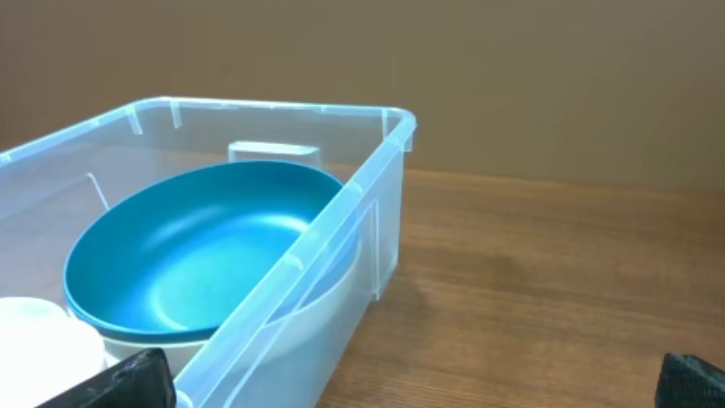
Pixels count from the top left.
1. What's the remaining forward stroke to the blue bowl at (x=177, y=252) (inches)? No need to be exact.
11 inches.
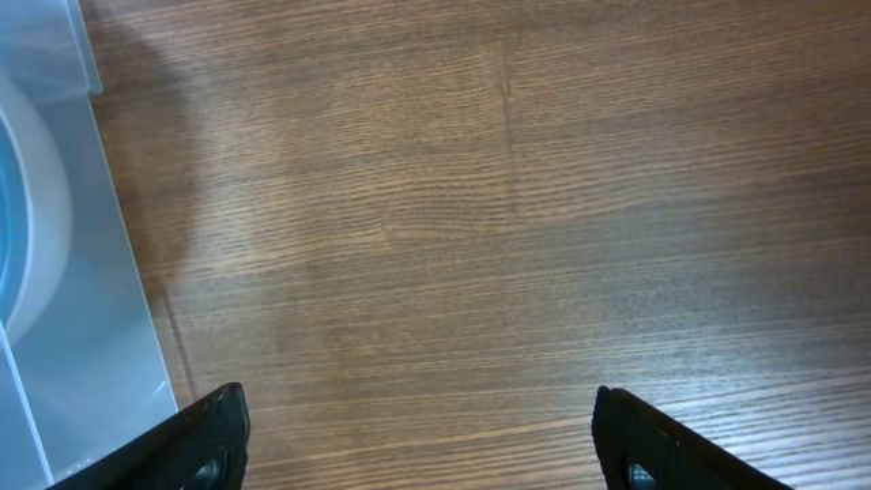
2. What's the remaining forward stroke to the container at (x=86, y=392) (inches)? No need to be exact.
5 inches.
